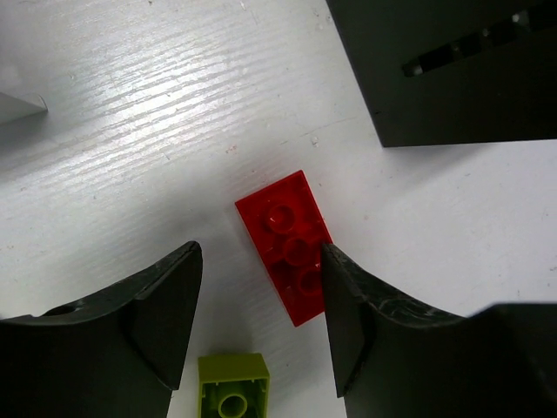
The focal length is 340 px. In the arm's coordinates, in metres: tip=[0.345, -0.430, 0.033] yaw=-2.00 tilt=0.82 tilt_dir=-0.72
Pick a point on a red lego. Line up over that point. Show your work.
Red lego: at (281, 217)
Where the gripper would land: (256, 247)
Error right in the picture ≈ 0.011 m
Error up in the picture ≈ 0.014 m
Picture right, in the arm's axes = (cos(yaw), sin(yaw)) = (cos(-2.00), sin(-2.00)) = (-0.416, -0.909)
Picture up, in the arm's axes = (-sin(yaw), cos(yaw)) = (0.909, -0.416)
Move = error right × picture right + error up × picture up = 0.011 × (-0.416, -0.909) + 0.014 × (0.909, -0.416) = (0.008, -0.016) m
New position = tip + move = (0.345, -0.430) + (0.008, -0.016) = (0.353, -0.446) m
Length of the move = √(0.008² + (-0.016)²) = 0.018 m
Lined up to begin with (within 0.02 m)? 0.018 < 0.02, so yes
